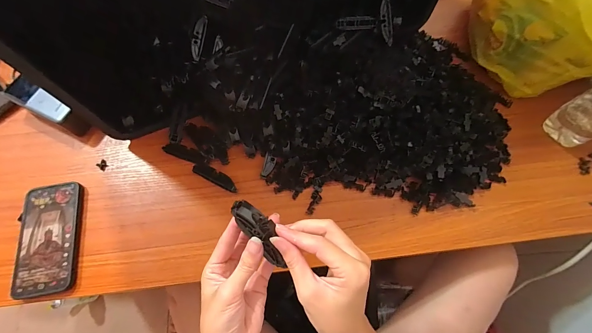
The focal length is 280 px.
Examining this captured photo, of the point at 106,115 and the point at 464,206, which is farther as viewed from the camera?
the point at 106,115

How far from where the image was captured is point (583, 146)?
45.8 centimetres

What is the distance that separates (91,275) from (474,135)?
62.2 cm

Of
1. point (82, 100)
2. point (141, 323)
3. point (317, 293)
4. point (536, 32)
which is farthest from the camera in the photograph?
point (141, 323)

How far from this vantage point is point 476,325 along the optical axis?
0.441 m

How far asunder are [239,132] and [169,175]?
0.136 m

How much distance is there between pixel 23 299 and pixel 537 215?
76.3 centimetres

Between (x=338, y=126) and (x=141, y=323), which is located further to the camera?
(x=141, y=323)

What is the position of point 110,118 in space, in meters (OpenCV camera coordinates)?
(-0.340, -0.088, 0.510)

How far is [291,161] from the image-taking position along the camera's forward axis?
1.459ft

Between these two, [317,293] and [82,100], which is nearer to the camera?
[317,293]

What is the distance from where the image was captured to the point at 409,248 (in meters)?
0.407

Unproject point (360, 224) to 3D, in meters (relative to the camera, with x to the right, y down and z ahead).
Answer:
(0.099, 0.088, 0.425)

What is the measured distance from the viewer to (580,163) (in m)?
0.454

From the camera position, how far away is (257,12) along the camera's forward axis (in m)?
0.531

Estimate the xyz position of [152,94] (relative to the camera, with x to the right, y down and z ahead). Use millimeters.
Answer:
(-238, -120, 463)

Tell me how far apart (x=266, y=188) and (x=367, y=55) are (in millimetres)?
287

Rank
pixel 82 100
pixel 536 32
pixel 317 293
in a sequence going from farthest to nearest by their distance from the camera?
1. pixel 82 100
2. pixel 536 32
3. pixel 317 293

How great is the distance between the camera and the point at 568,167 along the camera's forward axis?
0.451 m

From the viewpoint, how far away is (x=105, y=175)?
18.16 inches

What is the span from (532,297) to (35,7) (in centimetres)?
109.3

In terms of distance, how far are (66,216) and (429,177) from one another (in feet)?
1.820

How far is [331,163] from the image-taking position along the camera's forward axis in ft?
1.414
